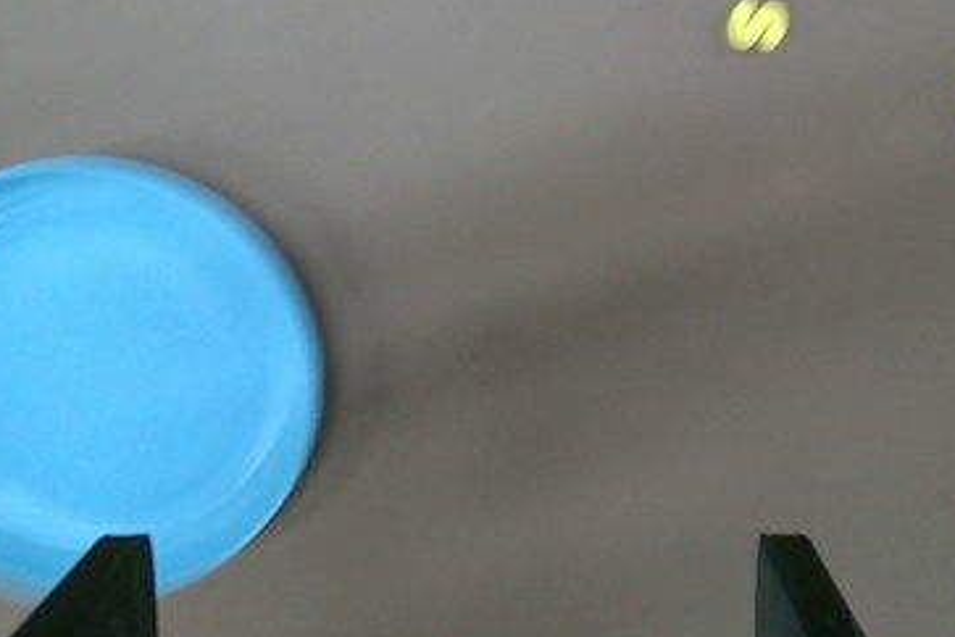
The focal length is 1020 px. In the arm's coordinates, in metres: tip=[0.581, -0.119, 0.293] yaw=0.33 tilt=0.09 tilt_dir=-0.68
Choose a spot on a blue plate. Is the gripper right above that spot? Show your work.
Blue plate: pixel (80, 354)
Spot straight below the gripper: (467, 197)
Gap right in the picture ≈ -0.174 m
Gap up in the picture ≈ -0.064 m
Picture right, in the arm's axes = (cos(yaw), sin(yaw)) = (cos(0.33), sin(0.33)) = (0.946, 0.324)
Picture up, in the arm's axes = (-sin(yaw), cos(yaw)) = (-0.324, 0.946)
Move = gap right × picture right + gap up × picture up = -0.174 × (0.946, 0.324) + (-0.064) × (-0.324, 0.946) = (-0.144, -0.117) m
Target = tip + move = (0.581, -0.119) + (-0.144, -0.117) = (0.437, -0.236) m
Distance to move = √((-0.144)² + (-0.117)²) = 0.186 m
Lined up (within 0.02 m)? 0.186 ≥ 0.02, so no
